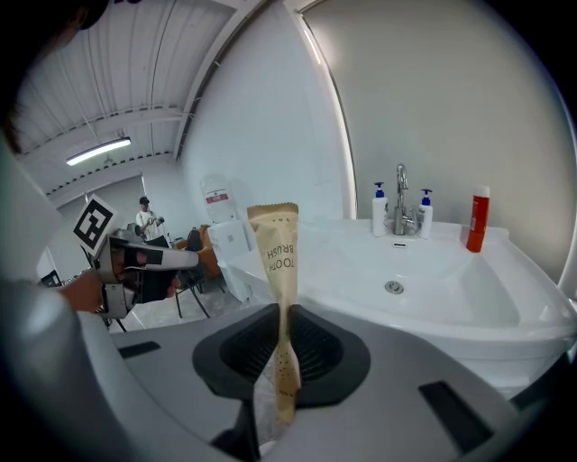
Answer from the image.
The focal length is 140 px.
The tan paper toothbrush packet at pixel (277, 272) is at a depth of 4.3 inches.
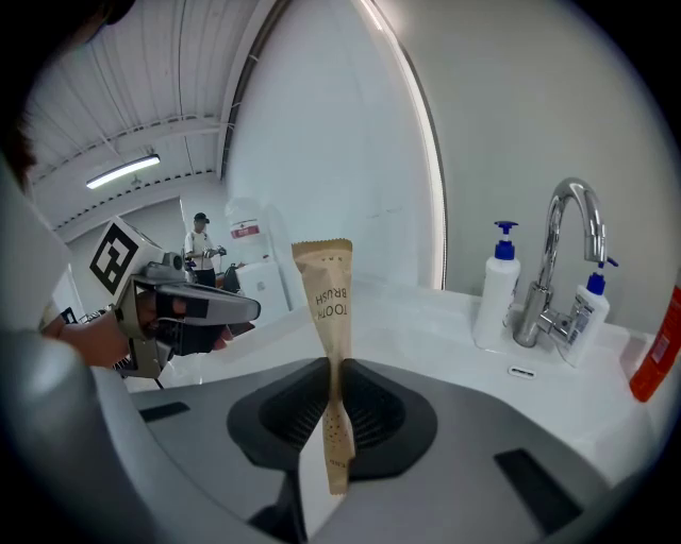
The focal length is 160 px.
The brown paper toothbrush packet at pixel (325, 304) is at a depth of 4.6 inches.
